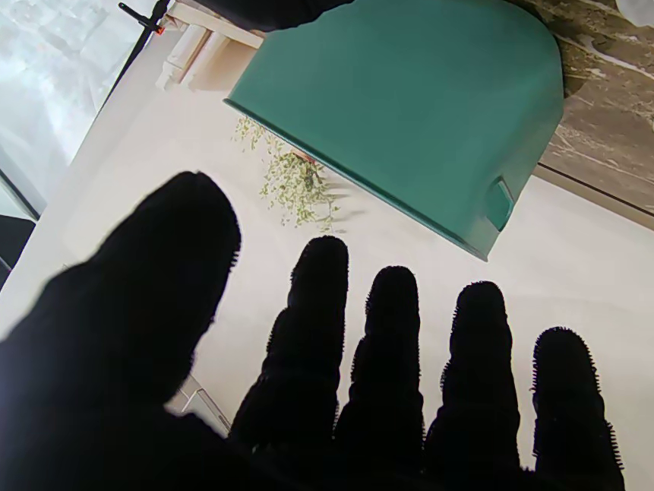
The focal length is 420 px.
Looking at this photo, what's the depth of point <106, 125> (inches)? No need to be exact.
44 inches.
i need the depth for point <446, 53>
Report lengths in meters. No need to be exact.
0.26 meters.
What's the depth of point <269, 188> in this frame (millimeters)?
824 millimeters.
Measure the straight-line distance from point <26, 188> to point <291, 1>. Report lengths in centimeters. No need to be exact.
216 centimeters.
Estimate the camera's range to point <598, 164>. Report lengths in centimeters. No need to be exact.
40 centimeters.
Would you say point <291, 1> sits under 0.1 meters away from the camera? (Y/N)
N.
